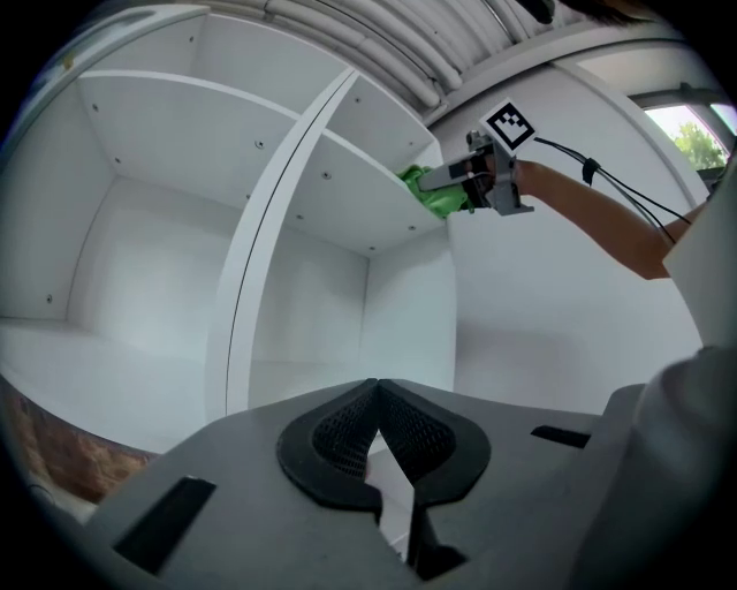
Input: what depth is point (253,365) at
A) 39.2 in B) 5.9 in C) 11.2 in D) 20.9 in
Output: C)
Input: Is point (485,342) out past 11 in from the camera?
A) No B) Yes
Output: B)
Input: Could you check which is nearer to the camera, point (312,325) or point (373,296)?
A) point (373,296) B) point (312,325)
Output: B)
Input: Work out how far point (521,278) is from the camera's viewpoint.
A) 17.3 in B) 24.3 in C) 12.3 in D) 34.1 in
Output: A)
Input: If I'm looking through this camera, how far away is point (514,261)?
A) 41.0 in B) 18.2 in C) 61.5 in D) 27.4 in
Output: B)
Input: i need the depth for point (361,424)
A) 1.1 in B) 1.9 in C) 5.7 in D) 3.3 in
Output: D)
